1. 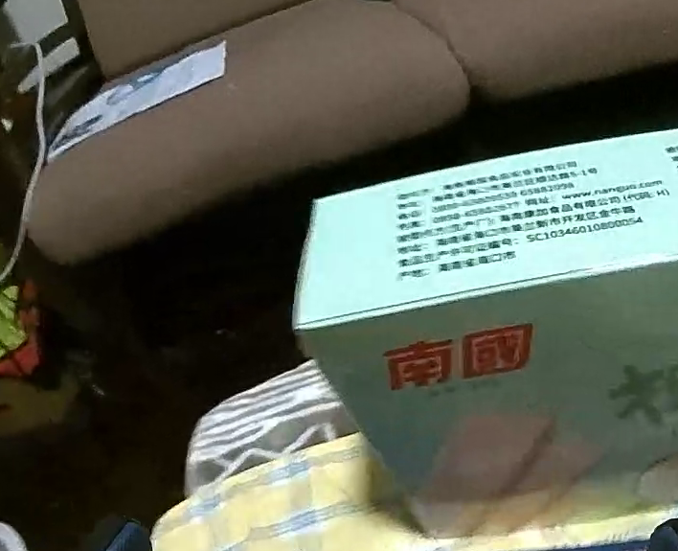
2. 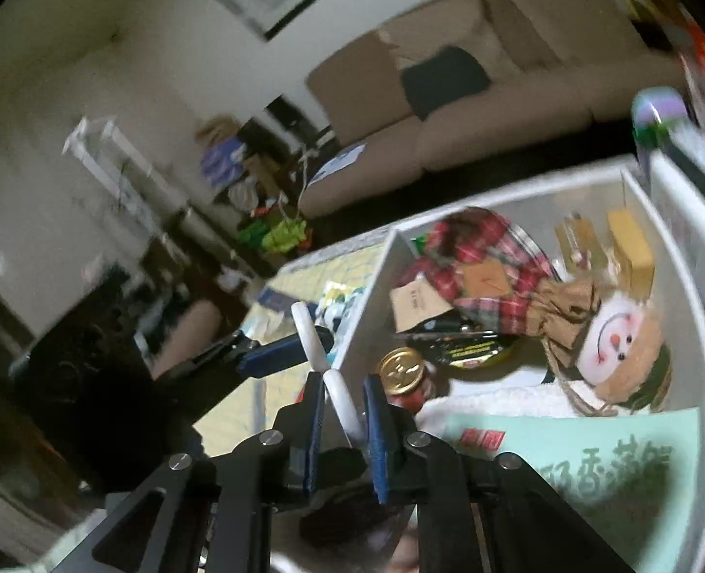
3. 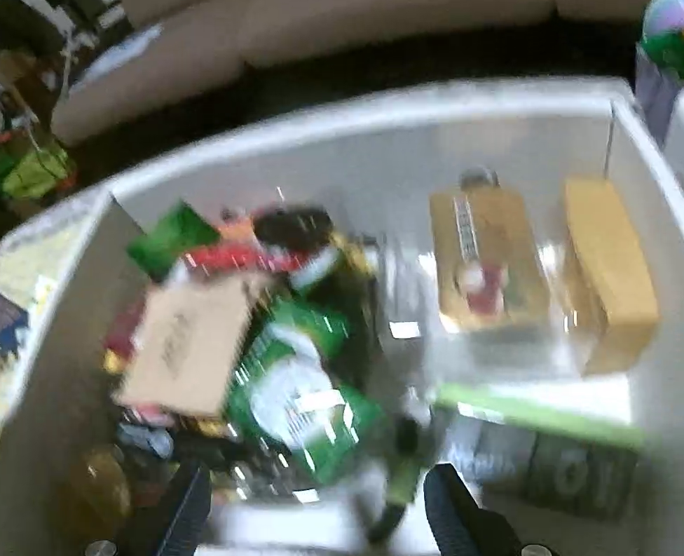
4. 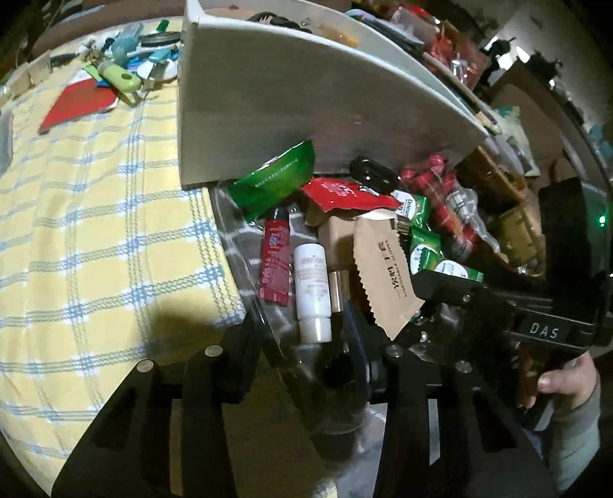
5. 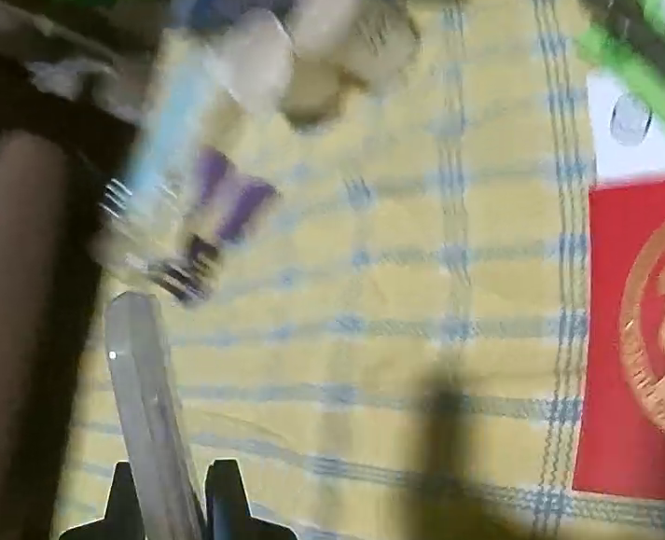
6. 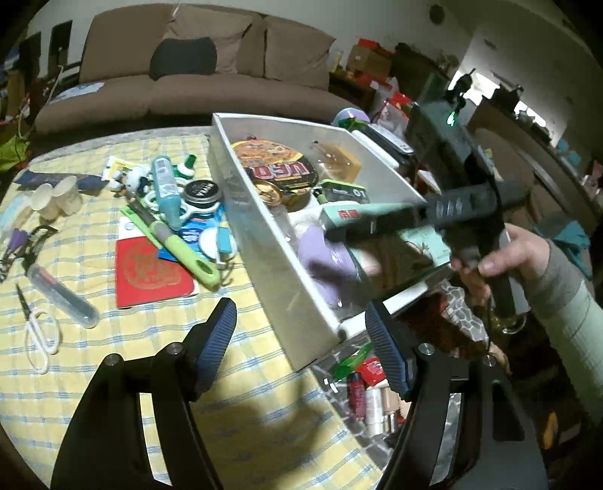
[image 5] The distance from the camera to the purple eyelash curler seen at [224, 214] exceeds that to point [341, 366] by 3.4 inches.
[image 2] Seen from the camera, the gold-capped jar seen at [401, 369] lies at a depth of 11.0 inches.
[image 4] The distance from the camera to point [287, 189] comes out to 5.5 inches.
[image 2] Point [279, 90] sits 62.3 inches from the camera.
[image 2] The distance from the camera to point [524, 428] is 6.4 inches.
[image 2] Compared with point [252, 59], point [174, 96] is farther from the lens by 10.0 inches.
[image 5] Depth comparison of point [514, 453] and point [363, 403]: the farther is point [363, 403].
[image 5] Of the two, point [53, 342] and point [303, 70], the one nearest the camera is point [303, 70].
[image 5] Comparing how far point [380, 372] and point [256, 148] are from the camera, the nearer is point [380, 372].
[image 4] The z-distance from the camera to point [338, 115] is 5.0 inches.
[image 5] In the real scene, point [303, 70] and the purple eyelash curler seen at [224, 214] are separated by 4.0 inches, point to point.
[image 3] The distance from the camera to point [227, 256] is 8.2 inches.
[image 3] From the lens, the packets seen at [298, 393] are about 5.9 inches away.
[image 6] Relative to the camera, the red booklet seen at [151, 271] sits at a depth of 9.1 inches.
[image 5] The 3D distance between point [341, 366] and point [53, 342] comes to 28.1 inches.
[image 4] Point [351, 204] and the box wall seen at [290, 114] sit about 2.6 inches from each other.
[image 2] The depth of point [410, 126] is 46.3 inches.
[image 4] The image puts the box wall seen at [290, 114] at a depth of 4.5 inches.
